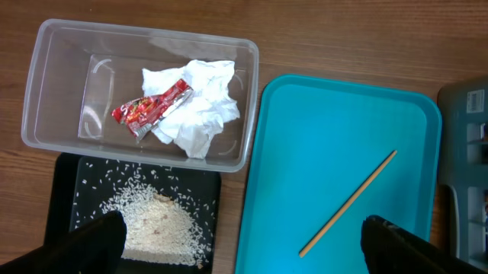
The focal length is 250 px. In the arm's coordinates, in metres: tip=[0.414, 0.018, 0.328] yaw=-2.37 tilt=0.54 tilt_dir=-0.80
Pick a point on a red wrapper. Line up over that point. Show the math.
Red wrapper: pixel (153, 109)
Spot straight below the gripper: (243, 173)
Offset right in the image ≈ -0.149 m
Offset up in the image ≈ 0.104 m
Image right, in the arm's axes = (cos(yaw), sin(yaw)) = (cos(-2.37), sin(-2.37)) = (-0.717, -0.697)
Image up, in the arm's axes = (-sin(yaw), cos(yaw)) = (0.697, -0.717)
Move = offset right * image right + offset up * image up = -0.149 * (-0.717, -0.697) + 0.104 * (0.697, -0.717) = (0.179, 0.029) m
Target = tip + move = (0.414, 0.018) + (0.179, 0.029) = (0.593, 0.047) m
Length of the move = sqrt(0.179^2 + 0.029^2) = 0.181 m
Lined up before the move (within 0.02 m)? 0.181 >= 0.02, so no
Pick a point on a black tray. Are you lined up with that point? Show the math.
Black tray: pixel (65, 190)
Spot straight below the gripper: (243, 173)
Offset right in the image ≈ -0.302 m
Offset up in the image ≈ -0.033 m
Image right, in the arm's axes = (cos(yaw), sin(yaw)) = (cos(-2.37), sin(-2.37)) = (-0.717, -0.697)
Image up, in the arm's axes = (-sin(yaw), cos(yaw)) = (0.697, -0.717)
Move = offset right * image right + offset up * image up = -0.302 * (-0.717, -0.697) + (-0.033) * (0.697, -0.717) = (0.194, 0.234) m
Target = tip + move = (0.414, 0.018) + (0.194, 0.234) = (0.608, 0.252) m
Length of the move = sqrt(0.194^2 + 0.234^2) = 0.304 m
Lined up (within 0.02 m)? 0.304 >= 0.02, so no
